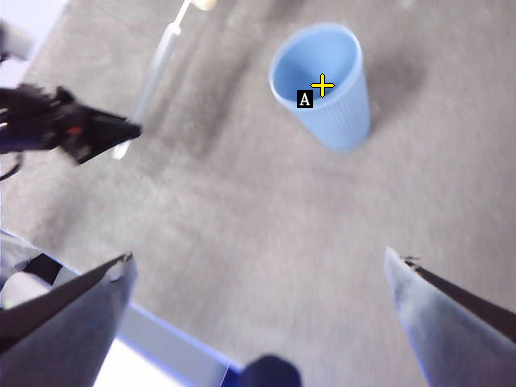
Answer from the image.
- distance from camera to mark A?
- Roughly 384 mm.
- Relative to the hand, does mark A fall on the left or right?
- Should be right.
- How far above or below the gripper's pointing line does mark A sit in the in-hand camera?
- Move 39 mm up.
